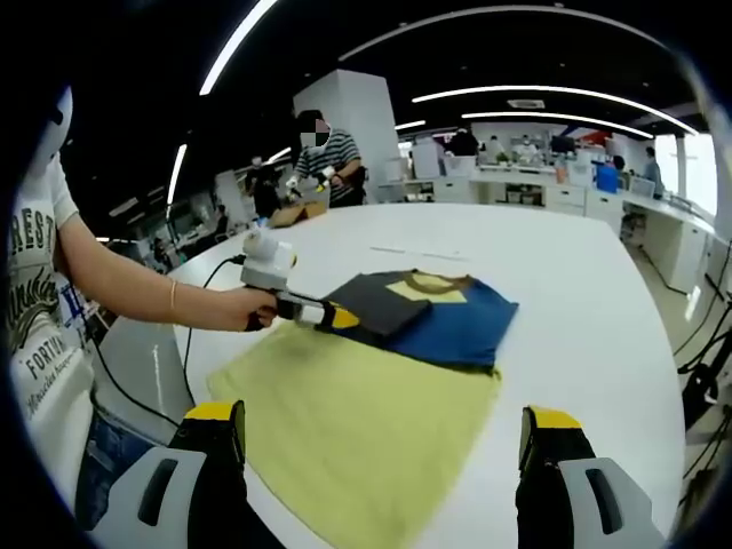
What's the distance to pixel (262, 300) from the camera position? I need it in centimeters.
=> 28.4
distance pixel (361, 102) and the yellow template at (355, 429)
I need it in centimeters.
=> 379.8
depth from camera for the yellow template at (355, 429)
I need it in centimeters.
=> 22.1
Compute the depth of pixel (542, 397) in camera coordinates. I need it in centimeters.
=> 19.4
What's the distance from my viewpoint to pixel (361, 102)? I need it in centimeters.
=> 269.1
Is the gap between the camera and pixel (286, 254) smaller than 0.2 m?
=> no
